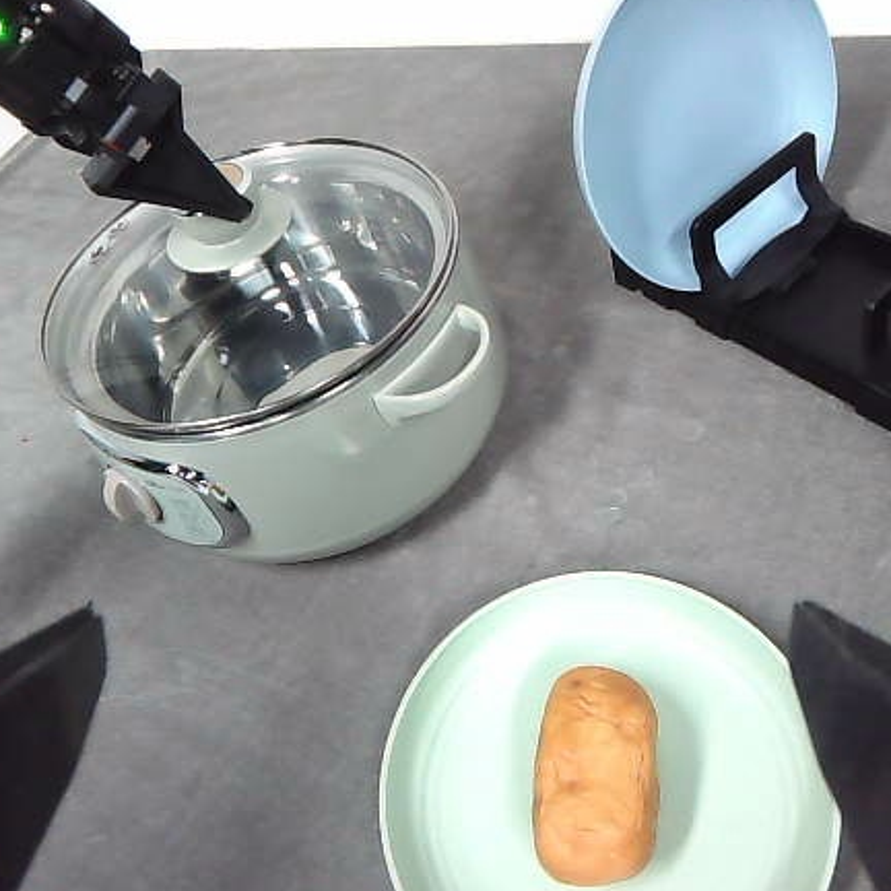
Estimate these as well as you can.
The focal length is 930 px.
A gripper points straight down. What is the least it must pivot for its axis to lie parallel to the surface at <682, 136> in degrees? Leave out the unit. 19
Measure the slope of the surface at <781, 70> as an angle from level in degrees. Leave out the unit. 70
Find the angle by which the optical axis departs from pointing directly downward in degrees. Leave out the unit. 41
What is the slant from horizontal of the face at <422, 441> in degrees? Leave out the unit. 88
